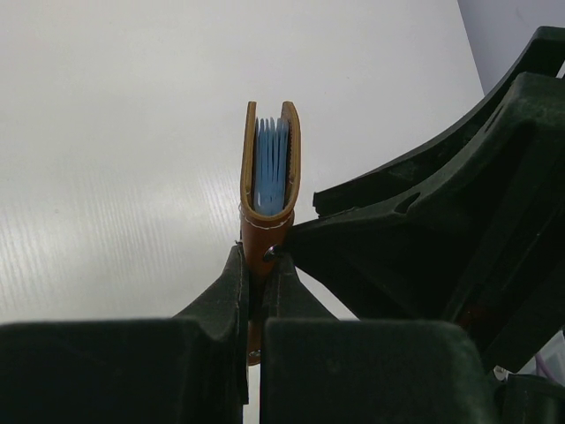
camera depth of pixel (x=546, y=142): 78 mm
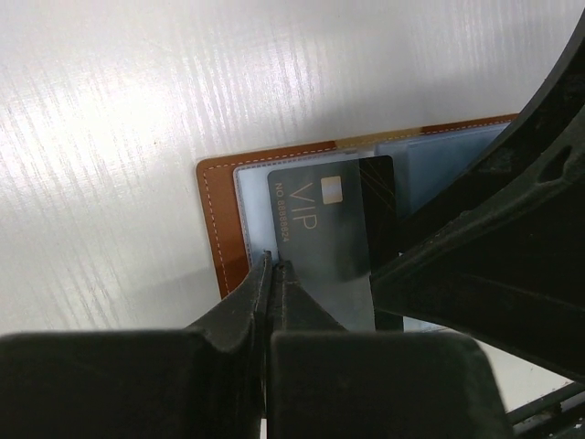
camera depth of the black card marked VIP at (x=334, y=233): 152 mm
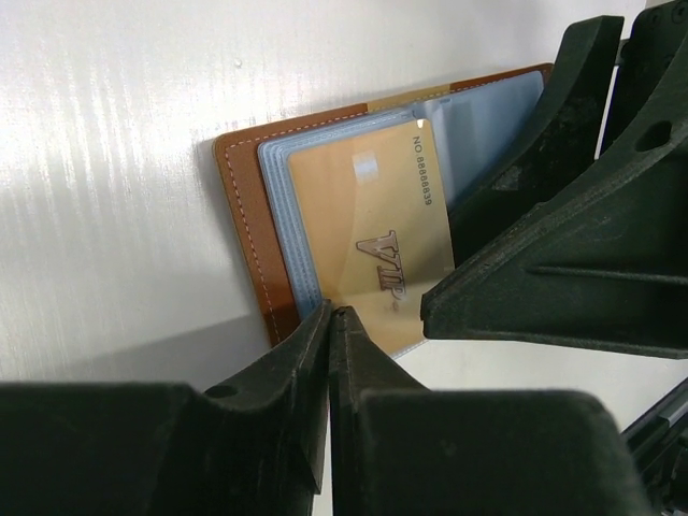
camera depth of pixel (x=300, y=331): 115 mm
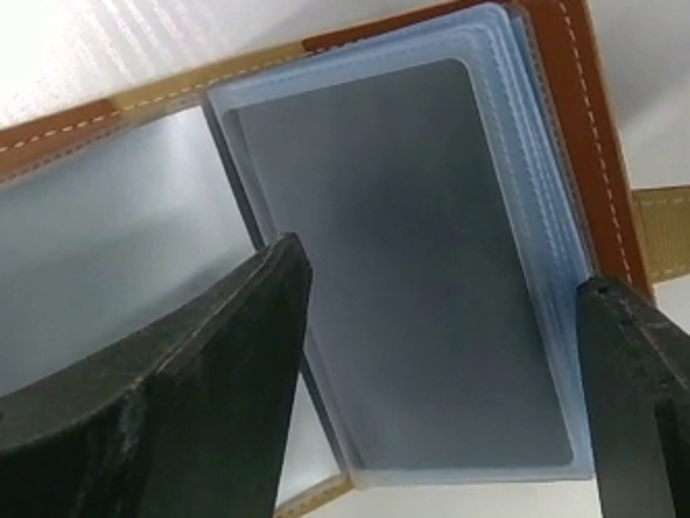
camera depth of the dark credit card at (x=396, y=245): 158 mm
